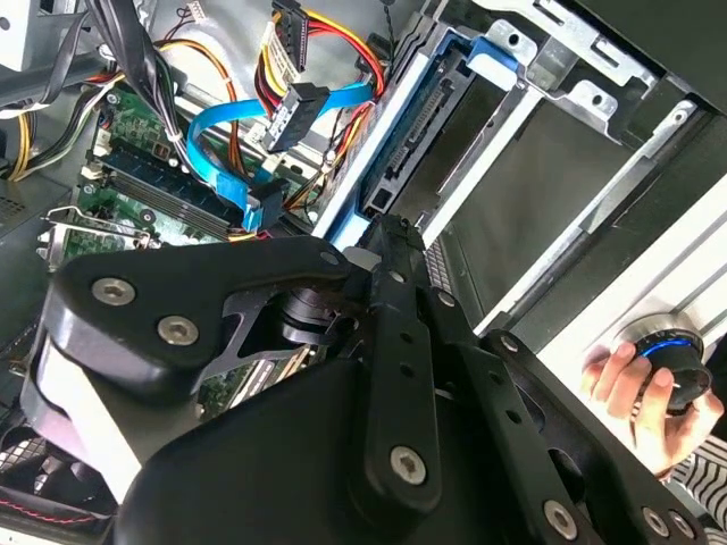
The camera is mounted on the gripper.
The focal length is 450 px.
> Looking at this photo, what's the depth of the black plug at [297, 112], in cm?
About 13.4 cm
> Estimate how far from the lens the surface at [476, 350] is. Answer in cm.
About 10.1 cm
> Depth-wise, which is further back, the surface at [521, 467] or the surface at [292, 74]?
The surface at [292, 74]
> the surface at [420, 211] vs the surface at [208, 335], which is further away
The surface at [420, 211]
